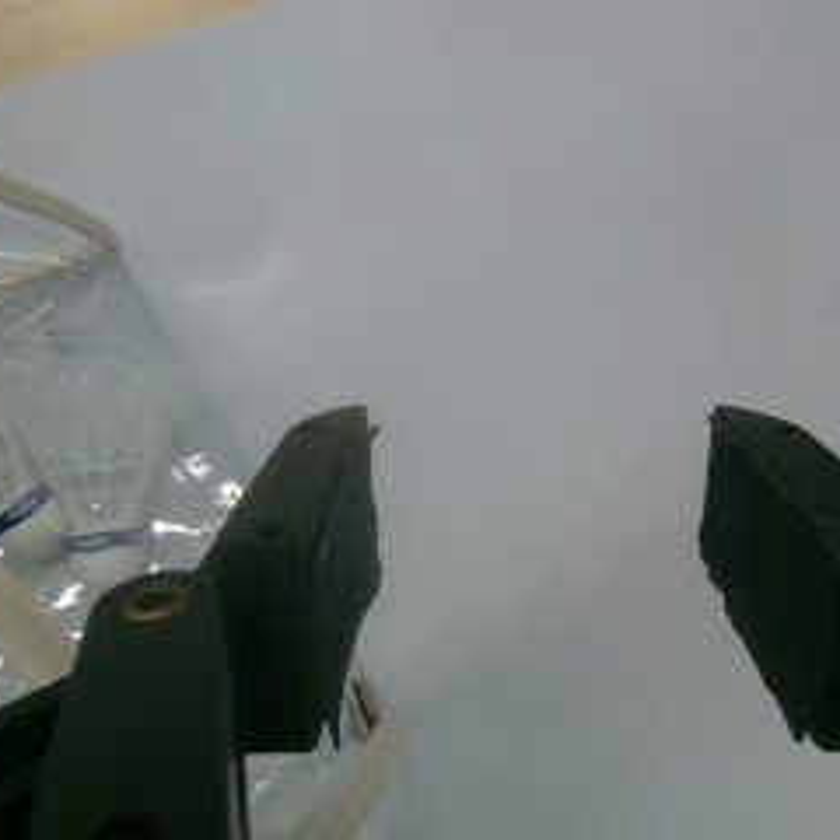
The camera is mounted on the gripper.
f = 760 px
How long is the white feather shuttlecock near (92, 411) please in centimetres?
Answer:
8.1 cm
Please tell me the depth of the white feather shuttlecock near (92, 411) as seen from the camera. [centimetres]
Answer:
31.1 cm
